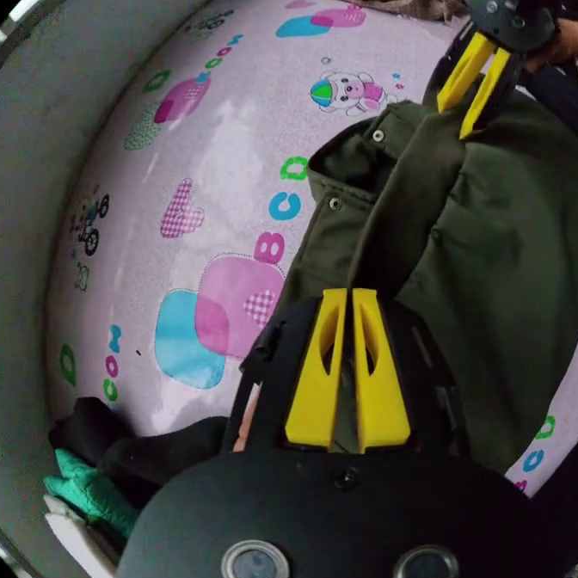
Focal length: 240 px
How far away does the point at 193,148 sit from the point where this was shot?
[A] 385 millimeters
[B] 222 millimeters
A
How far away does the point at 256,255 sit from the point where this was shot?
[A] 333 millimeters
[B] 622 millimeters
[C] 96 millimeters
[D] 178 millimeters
A
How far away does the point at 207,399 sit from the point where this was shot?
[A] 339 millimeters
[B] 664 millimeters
A
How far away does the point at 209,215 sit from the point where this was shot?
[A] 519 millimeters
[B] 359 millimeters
B
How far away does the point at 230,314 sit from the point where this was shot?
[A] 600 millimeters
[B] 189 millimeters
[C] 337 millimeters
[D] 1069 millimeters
C
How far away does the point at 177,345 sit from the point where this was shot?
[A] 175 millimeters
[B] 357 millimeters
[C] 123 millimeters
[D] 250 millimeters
B
